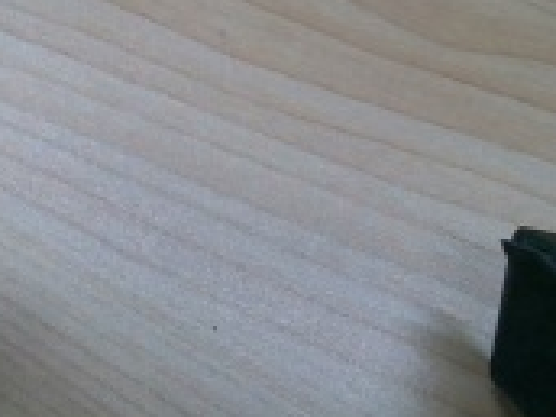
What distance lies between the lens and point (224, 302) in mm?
106

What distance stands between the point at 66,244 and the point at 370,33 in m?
0.070

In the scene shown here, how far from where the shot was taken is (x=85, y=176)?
0.371 ft

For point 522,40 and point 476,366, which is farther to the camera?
point 522,40

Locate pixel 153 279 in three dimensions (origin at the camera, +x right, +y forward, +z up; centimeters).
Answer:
(-1.9, 10.6, -1.1)

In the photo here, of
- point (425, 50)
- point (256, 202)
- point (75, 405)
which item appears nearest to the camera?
point (75, 405)

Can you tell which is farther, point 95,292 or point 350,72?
point 350,72

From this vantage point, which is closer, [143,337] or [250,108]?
[143,337]

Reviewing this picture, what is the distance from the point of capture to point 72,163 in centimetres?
11.4

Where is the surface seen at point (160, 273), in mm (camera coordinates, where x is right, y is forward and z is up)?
(-18, 107, -10)

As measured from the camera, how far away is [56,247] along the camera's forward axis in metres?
0.106

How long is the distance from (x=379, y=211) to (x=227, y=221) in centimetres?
2.5

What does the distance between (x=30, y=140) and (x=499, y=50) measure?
88 mm

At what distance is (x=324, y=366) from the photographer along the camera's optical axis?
104 mm

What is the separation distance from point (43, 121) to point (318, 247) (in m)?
0.051

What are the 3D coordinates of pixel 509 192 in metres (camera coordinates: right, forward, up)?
(0.037, 0.124, 0.003)

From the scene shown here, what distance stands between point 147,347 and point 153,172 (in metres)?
0.030

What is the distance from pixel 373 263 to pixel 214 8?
0.059 meters

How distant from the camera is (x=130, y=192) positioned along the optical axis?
11.3 cm

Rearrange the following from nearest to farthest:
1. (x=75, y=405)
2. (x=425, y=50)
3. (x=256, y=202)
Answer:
1. (x=75, y=405)
2. (x=256, y=202)
3. (x=425, y=50)

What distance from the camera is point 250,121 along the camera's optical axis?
0.124m

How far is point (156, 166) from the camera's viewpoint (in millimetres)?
116

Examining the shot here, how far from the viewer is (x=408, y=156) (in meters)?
0.125
